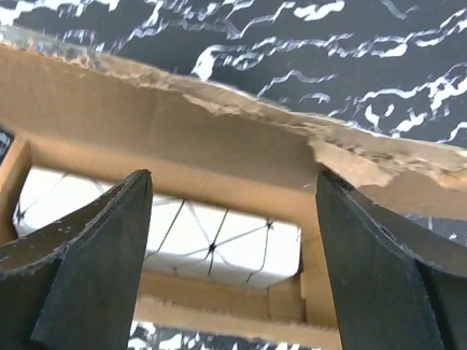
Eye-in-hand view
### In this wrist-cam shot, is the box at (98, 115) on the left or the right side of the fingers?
left

